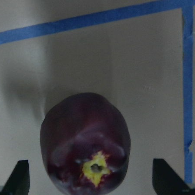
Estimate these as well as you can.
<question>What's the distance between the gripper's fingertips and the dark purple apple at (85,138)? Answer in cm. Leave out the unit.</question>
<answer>4.1</answer>
